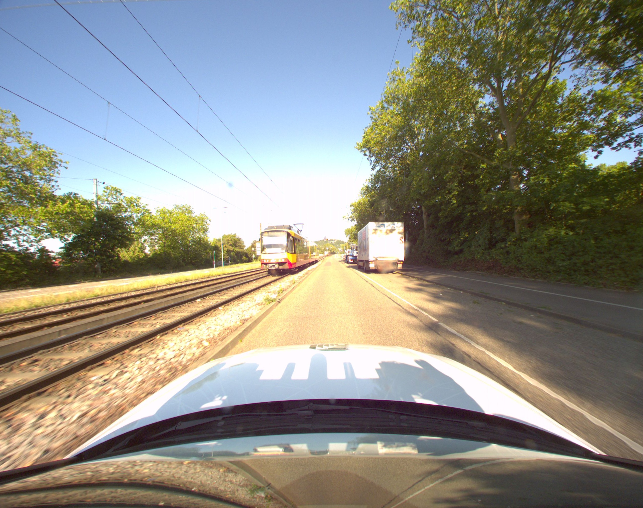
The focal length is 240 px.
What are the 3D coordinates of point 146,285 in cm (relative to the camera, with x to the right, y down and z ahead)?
(-931, 170, 1246)

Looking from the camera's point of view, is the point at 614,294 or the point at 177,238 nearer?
the point at 614,294

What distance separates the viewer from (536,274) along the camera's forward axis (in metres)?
10.5

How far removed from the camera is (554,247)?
33.8 feet

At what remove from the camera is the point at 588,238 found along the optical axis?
9.92m

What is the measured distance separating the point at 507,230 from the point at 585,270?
4.40 meters

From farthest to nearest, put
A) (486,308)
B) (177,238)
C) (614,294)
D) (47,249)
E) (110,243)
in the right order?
(177,238) → (110,243) → (47,249) → (614,294) → (486,308)

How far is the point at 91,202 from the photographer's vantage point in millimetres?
30246

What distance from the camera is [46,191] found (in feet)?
67.7

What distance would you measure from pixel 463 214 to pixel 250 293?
563 inches

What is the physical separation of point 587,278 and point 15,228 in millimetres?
39134

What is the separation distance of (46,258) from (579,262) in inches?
1559

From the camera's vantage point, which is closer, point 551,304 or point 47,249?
point 551,304

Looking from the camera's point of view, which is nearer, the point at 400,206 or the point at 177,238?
the point at 400,206

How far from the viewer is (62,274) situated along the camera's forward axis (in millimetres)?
24346

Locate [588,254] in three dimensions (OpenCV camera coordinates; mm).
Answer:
(9472, 67, 8688)

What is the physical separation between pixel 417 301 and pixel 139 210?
38.5m

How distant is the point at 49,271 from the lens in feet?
78.9

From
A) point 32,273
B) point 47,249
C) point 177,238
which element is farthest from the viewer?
point 177,238

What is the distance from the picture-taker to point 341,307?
690cm

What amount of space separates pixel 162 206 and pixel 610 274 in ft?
176

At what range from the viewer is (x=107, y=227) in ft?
95.4

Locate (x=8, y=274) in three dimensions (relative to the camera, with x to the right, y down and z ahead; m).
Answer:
(-25.75, 1.78, 19.48)
